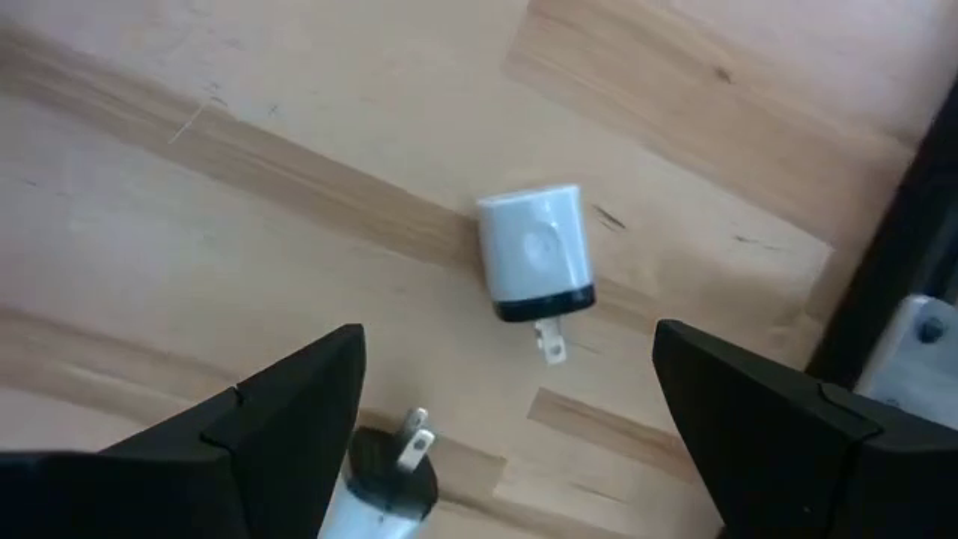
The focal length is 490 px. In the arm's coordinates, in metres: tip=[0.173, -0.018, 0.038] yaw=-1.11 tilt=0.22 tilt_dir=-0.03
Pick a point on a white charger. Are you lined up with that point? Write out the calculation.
White charger: at (541, 285)
Spot straight below the gripper: (501, 312)
Gap right in the picture ≈ 0.011 m
Gap up in the picture ≈ 0.008 m
Picture right, in the arm's axes = (cos(yaw), sin(yaw)) = (cos(-1.11), sin(-1.11)) = (0.445, -0.896)
Picture up, in the arm's axes = (-sin(yaw), cos(yaw)) = (0.896, 0.445)
Move = gap right · picture right + gap up · picture up = 0.011 · (0.445, -0.896) + 0.008 · (0.896, 0.445) = (0.012, -0.006) m
Goal = tip + move = (0.173, -0.018) + (0.012, -0.006) = (0.185, -0.024) m
Length of the move = √(0.012² + (-0.006)²) = 0.013 m
Lined up (within 0.02 m)? 0.013 < 0.02, so yes
